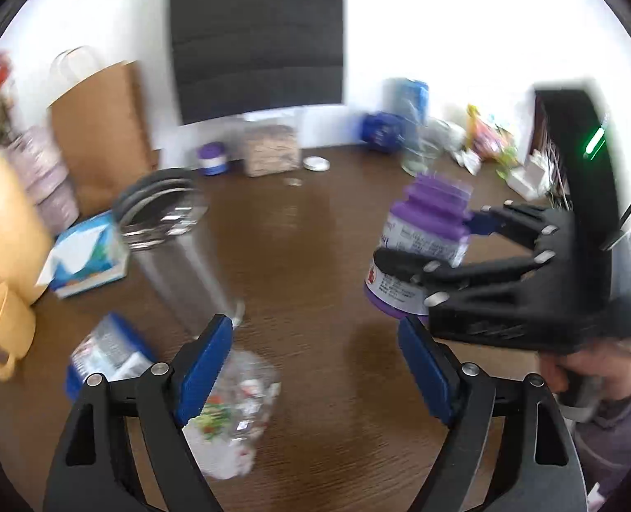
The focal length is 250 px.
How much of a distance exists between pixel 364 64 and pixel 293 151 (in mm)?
249

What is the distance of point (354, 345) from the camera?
0.22 m

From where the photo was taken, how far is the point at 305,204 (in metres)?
0.36

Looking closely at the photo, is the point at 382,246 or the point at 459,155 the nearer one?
the point at 382,246

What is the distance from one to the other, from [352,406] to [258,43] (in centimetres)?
42.4

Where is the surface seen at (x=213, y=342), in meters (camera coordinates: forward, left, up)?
(0.093, 0.041, -0.036)

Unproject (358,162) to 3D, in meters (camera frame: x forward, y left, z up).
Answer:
(0.462, -0.082, 0.181)

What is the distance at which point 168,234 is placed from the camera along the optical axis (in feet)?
0.43

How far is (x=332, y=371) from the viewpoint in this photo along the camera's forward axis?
20.5 centimetres

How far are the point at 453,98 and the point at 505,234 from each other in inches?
22.14

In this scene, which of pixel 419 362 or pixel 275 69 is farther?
pixel 275 69

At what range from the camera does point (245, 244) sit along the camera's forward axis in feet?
1.01

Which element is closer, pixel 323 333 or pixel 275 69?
pixel 323 333

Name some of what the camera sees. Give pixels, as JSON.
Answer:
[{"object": "blue packet", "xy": [106, 358]}, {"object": "crumpled clear wrapper", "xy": [234, 416]}]

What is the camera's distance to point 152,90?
1.019 feet

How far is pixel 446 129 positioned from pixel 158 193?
62.2 cm

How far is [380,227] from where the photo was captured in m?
0.33

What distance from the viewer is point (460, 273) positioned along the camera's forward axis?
10.5 cm
